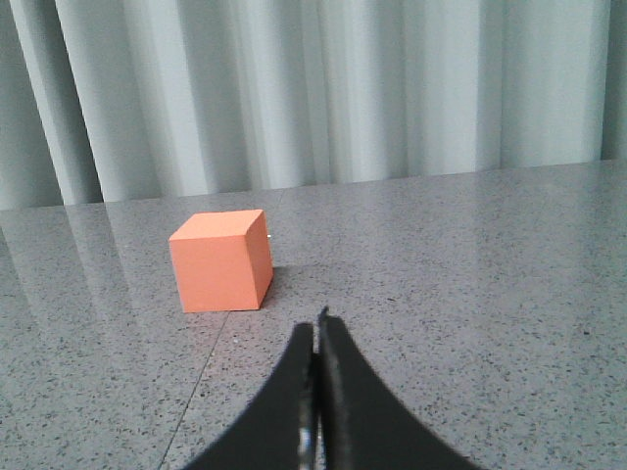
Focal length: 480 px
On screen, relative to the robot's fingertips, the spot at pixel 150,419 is lower.
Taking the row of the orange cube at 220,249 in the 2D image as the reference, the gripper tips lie below it.
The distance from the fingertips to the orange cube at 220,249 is 24.9 cm.
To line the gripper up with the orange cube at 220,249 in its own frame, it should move 7.1 cm left and 7.1 cm down.
